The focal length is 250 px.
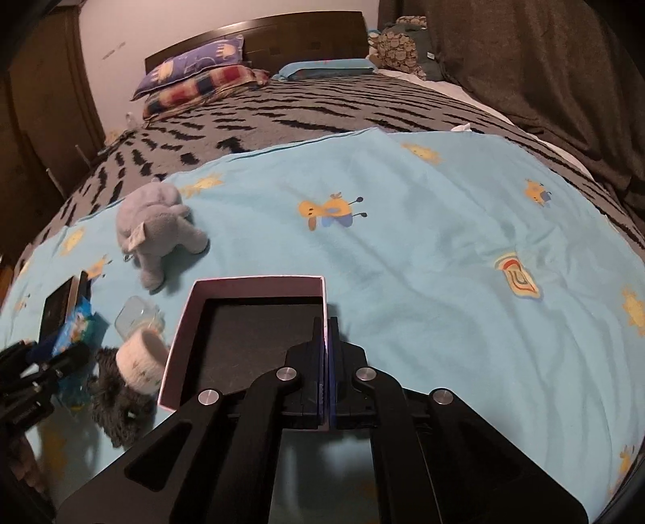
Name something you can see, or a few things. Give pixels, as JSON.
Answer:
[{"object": "dark headboard", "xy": [283, 30]}]

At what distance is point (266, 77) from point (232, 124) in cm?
82.8

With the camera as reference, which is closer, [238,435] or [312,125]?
[238,435]

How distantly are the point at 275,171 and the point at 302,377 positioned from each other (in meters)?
0.25

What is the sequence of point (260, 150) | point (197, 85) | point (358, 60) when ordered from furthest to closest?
point (358, 60)
point (197, 85)
point (260, 150)

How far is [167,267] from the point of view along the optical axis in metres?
0.18

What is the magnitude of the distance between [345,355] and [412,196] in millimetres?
172

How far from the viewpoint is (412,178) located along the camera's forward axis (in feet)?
0.76

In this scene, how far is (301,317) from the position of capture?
13.4 centimetres

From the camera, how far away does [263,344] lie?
124 mm

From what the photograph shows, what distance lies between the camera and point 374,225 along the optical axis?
188 mm

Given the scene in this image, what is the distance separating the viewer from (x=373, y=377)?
0.07 m

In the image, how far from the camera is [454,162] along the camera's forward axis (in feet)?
0.88

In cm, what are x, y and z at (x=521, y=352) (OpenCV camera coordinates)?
(11.4, 5.0, 10.2)

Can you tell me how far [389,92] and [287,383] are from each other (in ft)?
2.96

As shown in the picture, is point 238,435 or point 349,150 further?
point 349,150

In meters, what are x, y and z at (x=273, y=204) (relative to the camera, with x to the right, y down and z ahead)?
(-0.043, -0.055, 0.219)

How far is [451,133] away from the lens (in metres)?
0.35
